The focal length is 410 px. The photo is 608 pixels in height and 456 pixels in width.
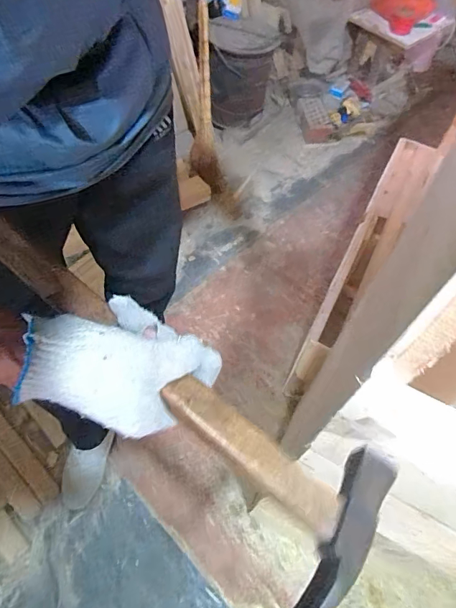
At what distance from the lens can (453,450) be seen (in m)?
0.33

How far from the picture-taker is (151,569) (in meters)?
0.98

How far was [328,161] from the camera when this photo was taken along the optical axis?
5.727 feet

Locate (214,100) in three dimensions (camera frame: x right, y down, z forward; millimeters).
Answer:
(-55, -821, 1599)

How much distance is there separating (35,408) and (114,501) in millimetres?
337

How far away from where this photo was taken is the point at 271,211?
158.2 centimetres

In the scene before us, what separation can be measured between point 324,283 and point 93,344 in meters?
1.21

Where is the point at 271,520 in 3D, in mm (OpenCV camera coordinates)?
(108, 528, 1029)

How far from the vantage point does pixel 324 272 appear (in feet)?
4.69

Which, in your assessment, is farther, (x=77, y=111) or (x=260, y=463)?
(x=77, y=111)

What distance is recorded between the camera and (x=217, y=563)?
3.171 ft

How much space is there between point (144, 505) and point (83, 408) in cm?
85.7

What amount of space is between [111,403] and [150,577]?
35.17 inches

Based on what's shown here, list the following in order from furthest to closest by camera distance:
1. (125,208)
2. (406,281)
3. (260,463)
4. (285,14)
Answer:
(285,14)
(406,281)
(125,208)
(260,463)

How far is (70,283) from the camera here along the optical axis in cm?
32.9

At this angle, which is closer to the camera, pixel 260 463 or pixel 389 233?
pixel 260 463

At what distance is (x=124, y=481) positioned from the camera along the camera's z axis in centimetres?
104.3

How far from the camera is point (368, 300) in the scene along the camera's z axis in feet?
3.91

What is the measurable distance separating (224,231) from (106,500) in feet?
3.09

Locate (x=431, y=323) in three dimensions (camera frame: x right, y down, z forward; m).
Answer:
(0.121, 0.011, 0.242)

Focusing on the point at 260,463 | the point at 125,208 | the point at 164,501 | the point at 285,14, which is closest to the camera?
the point at 260,463

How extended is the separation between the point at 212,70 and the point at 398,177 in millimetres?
829

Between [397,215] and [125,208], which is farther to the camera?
[397,215]
